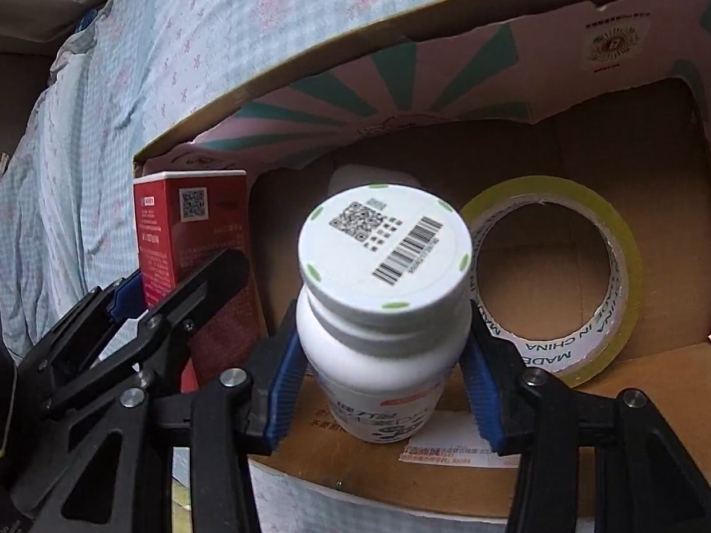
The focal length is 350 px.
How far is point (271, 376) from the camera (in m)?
0.08
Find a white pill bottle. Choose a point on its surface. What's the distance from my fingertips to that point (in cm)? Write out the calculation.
Where the fingertips would meet: at (382, 318), depth: about 12.9 cm
White pill bottle: at (384, 312), depth: about 6.5 cm
Ahead = object depth - fingertip depth = 6.5 - 12.9 = -6.4 cm
Right of the fingertips: about 0.0 cm
Down from the fingertips: about -1.9 cm
Straight-line distance = sqrt(ahead^2 + right^2 + down^2) = sqrt((-6.4)^2 + 0.0^2 + (-1.9)^2) = 6.7 cm
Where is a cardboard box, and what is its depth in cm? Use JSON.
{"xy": [636, 146], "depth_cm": 13.7}
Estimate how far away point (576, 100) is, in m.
0.14
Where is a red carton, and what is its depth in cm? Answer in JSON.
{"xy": [190, 216], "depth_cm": 12.6}
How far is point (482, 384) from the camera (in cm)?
7.9
